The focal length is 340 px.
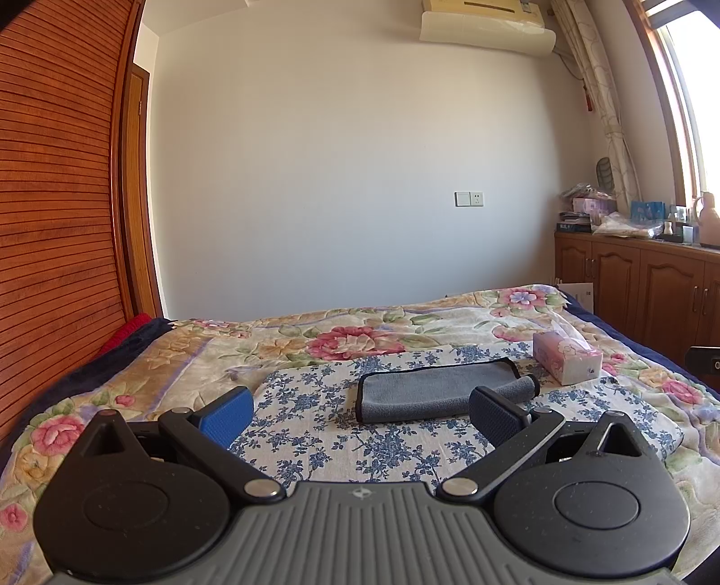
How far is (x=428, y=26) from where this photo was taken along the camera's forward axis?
1.328 m

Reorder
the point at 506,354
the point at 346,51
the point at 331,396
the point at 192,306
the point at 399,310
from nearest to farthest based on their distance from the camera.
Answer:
the point at 331,396, the point at 506,354, the point at 399,310, the point at 346,51, the point at 192,306

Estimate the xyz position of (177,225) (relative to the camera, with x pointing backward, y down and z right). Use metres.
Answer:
(-1.773, -0.525, -1.133)

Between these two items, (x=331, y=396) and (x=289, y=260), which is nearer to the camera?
(x=331, y=396)

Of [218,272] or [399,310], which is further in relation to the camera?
[218,272]

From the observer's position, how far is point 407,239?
1.847 metres

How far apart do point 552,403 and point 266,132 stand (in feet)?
6.186

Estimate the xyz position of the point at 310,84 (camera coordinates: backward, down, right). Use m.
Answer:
(-1.598, -1.311, -0.307)

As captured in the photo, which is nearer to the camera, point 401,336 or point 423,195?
point 401,336

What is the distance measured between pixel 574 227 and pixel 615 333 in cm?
114.5

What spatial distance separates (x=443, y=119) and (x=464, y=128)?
0.131m

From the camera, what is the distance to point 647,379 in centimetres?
50.7

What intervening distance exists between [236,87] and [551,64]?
6.781 feet

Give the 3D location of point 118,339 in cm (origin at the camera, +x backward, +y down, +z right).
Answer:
(-78.0, 8.0, -71.2)

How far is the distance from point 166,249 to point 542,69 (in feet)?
8.911

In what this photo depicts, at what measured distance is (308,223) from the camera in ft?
5.938

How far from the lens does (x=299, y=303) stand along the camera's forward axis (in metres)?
1.920

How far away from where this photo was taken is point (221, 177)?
1.717 metres

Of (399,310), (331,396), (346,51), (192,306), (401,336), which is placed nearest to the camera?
(331,396)

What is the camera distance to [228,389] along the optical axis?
2.211ft

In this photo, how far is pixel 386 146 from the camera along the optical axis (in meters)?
1.713

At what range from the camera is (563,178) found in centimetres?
175.4

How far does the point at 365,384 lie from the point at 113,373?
23.72 inches
